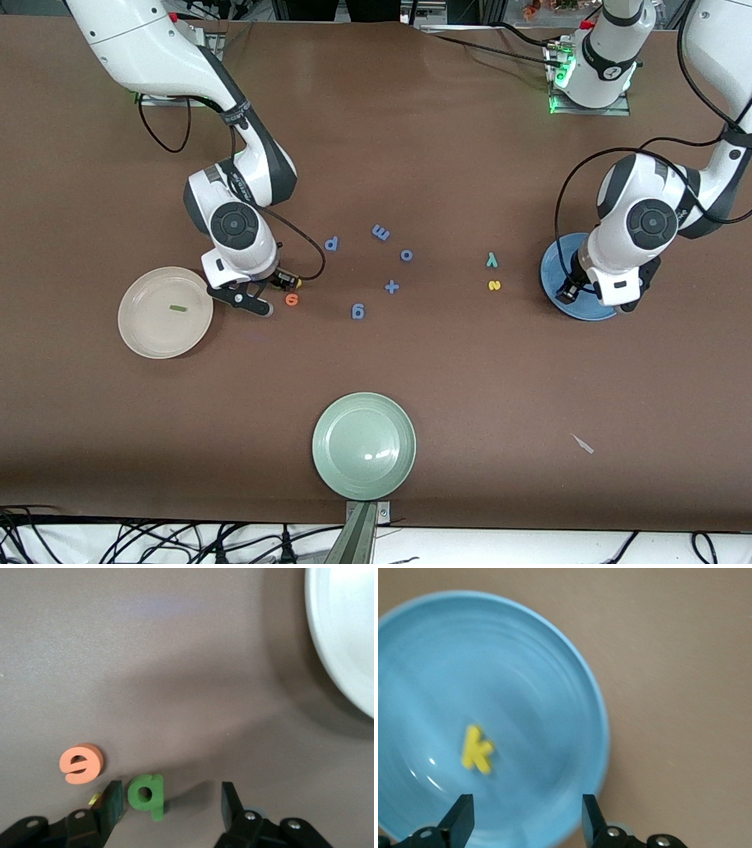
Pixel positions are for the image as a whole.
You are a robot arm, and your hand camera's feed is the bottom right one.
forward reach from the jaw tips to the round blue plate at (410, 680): 4.0 centimeters
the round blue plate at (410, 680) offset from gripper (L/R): Left 9.3 centimeters
